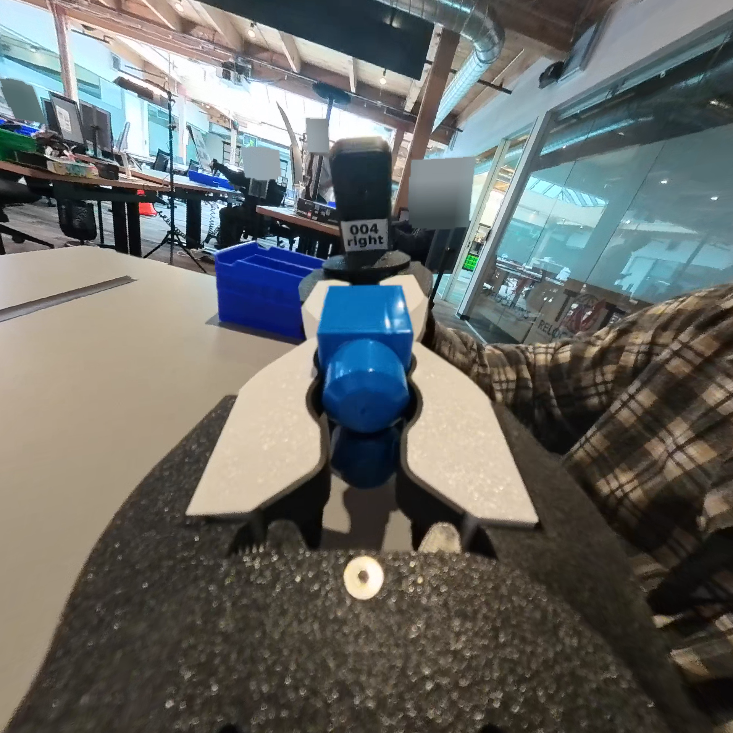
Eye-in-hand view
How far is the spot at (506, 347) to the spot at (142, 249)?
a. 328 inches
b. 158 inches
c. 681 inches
b
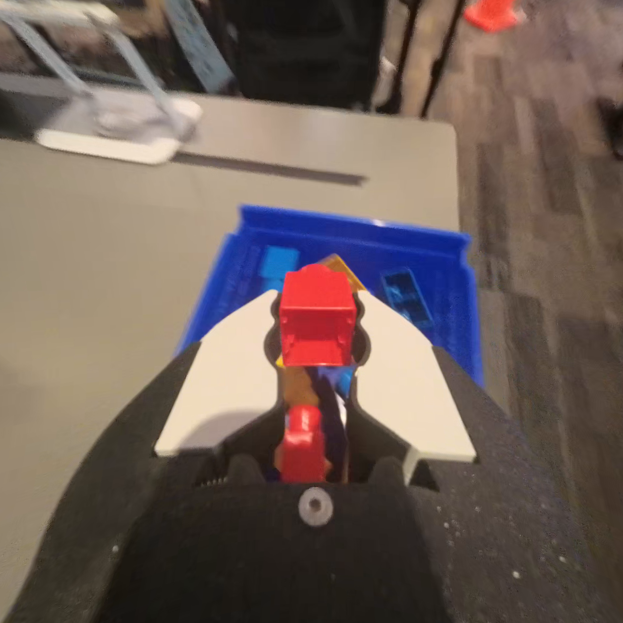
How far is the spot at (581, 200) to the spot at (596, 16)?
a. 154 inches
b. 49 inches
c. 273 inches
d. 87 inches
d
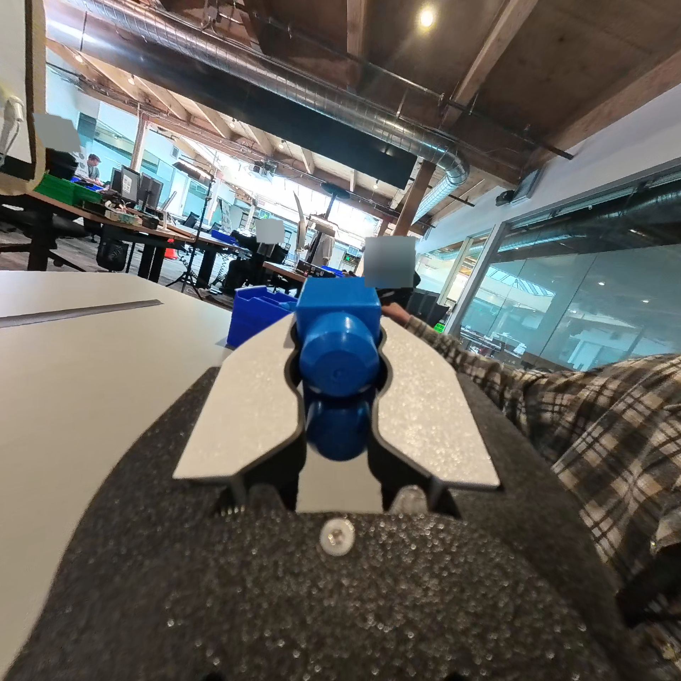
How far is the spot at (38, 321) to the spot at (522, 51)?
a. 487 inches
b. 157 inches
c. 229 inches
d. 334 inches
b
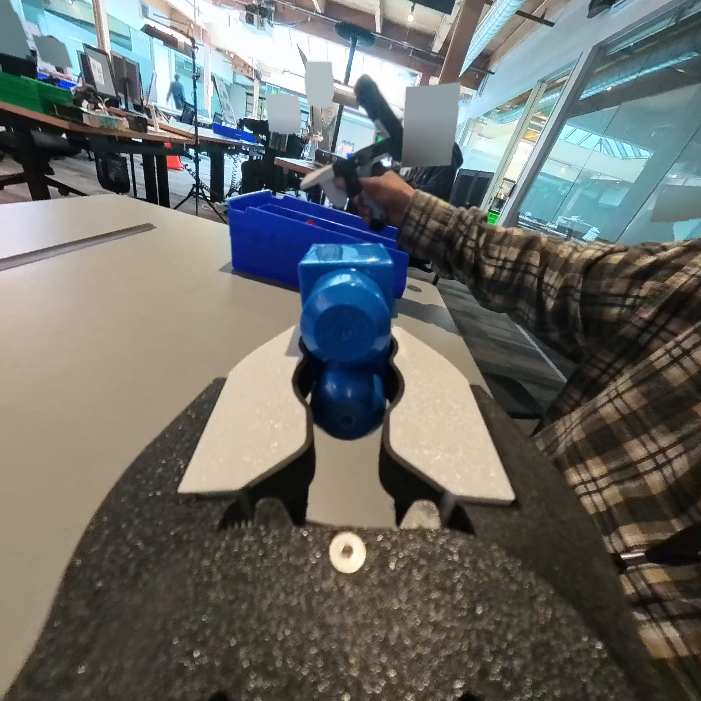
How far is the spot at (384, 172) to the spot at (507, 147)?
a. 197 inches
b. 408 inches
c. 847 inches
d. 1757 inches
a
